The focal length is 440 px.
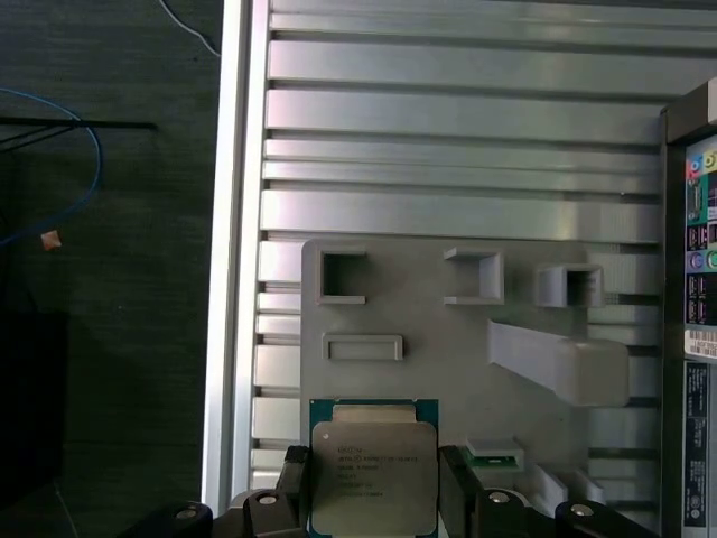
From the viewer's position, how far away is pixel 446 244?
33.8cm

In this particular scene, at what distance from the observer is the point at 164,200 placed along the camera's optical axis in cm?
117.9

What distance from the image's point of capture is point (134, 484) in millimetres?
1144

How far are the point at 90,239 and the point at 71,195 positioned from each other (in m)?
0.13

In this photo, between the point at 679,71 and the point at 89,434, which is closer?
the point at 679,71

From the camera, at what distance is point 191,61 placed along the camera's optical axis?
1.19m

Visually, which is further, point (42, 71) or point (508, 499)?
point (42, 71)

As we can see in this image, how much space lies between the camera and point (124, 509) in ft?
3.75

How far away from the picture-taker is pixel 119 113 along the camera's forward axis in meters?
1.19

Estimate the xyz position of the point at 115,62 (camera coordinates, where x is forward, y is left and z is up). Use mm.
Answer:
(1191, 662, 578)

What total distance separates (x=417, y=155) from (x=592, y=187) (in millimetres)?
140

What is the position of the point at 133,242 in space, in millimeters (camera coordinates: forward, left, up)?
(1175, 601, 85)

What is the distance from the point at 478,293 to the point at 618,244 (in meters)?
0.12

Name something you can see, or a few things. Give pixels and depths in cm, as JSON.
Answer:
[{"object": "cpu", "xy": [375, 450], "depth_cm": 14.5}, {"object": "grey fixture plate", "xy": [448, 337], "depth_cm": 33.5}]

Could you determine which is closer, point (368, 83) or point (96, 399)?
point (368, 83)

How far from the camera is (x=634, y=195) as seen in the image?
0.35m

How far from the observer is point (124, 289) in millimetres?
1169

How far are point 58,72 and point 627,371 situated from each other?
1.49 metres
